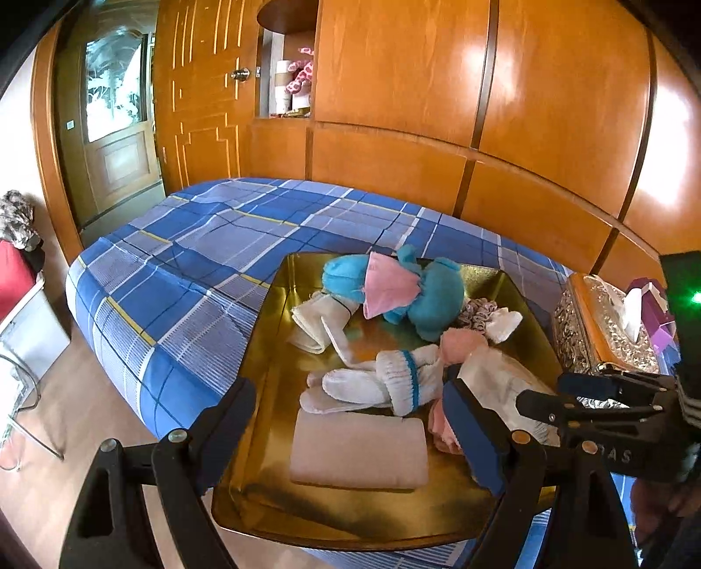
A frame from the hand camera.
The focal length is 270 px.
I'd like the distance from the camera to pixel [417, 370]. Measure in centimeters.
I'd say 19.7 cm.
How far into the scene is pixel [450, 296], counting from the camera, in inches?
Roughly 10.5 in.
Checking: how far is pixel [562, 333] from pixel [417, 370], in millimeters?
Just about 203 mm.
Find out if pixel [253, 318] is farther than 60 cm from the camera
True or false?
false
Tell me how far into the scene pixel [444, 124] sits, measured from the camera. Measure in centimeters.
Close to 44.0 cm.
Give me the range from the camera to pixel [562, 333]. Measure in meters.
Estimated at 0.240 m.
